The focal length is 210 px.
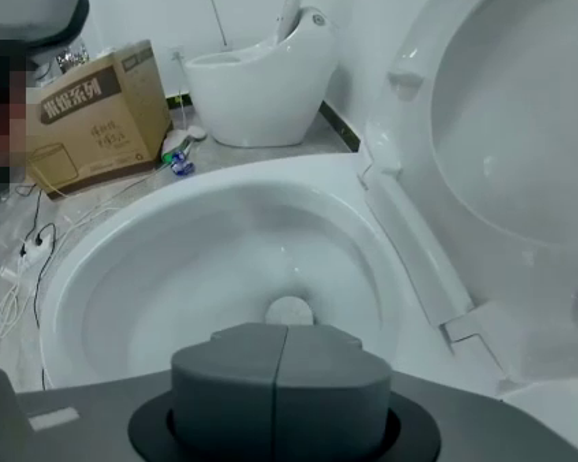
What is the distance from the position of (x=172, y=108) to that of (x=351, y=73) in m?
1.273

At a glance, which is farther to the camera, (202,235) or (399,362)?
(202,235)

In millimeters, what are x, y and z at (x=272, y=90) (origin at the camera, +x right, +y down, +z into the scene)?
(-67, -577, 776)

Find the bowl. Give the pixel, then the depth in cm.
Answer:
[178, 257], 29.3 cm

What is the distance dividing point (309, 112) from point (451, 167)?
85.8 cm

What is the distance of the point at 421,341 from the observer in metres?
0.161

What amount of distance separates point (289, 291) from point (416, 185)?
11.12 inches

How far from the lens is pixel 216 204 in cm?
27.8

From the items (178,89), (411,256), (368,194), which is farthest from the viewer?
(178,89)

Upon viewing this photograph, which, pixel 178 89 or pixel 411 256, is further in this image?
pixel 178 89

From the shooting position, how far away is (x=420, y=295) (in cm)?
18.2

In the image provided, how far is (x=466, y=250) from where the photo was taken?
15.4 cm

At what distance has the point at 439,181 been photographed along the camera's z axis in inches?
6.47

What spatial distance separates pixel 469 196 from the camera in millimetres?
174

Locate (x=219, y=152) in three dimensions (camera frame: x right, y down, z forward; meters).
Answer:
(-0.348, -0.401, 0.995)

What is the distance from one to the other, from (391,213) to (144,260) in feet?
1.076

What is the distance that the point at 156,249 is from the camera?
0.264 metres

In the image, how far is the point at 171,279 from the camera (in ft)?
0.967
